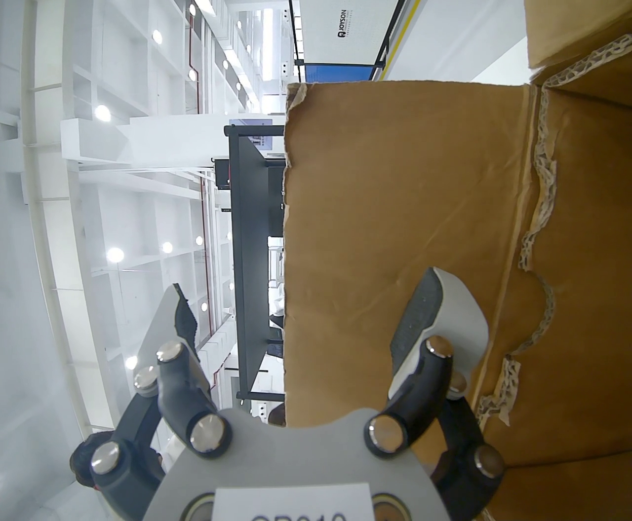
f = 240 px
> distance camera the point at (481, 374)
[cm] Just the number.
13.7
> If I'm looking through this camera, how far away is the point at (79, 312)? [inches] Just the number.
123.7
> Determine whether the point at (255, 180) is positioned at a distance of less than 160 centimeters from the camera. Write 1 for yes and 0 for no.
1
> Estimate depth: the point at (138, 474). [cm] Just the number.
6.0
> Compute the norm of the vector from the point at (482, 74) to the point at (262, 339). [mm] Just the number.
917
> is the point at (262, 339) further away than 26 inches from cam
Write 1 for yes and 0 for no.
1
